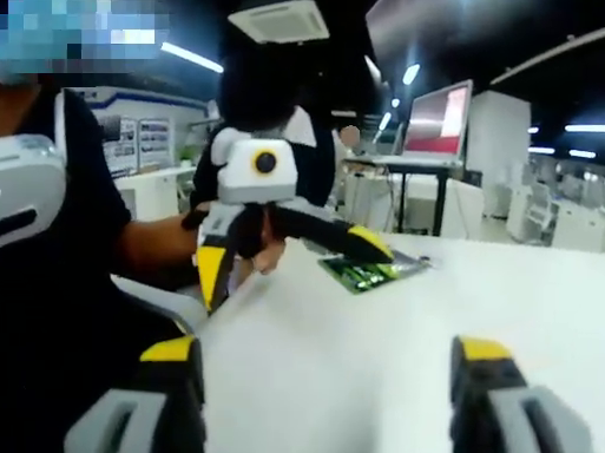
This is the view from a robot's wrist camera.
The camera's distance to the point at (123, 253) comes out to 36.5 centimetres.
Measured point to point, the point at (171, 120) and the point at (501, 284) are 636.2 centimetres apart.
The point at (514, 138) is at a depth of 317.6 centimetres.
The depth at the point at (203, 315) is 43.9 centimetres.
